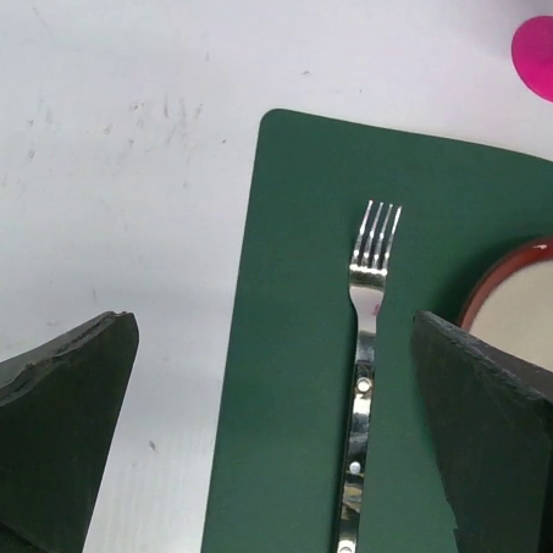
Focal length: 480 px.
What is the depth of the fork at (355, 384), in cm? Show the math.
Physical size ≈ 19.4 cm
Edges: (337, 529), (379, 203)
Size in pixels = √((379 - 337)² + (529 - 203)²) = 329 px
Distance from the camera = focal length × physical size / size in pixels = 480 × 19.4 / 329 = 28.3 cm
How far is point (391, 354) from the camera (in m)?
0.30
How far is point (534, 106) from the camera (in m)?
0.35
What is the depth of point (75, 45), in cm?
30.3
